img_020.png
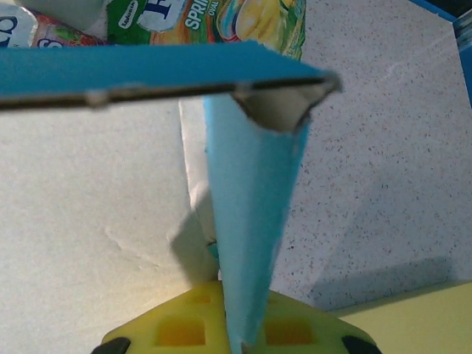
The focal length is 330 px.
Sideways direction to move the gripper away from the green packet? right
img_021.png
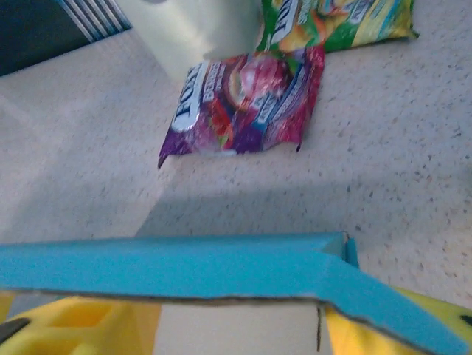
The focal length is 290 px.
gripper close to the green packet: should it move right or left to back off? left
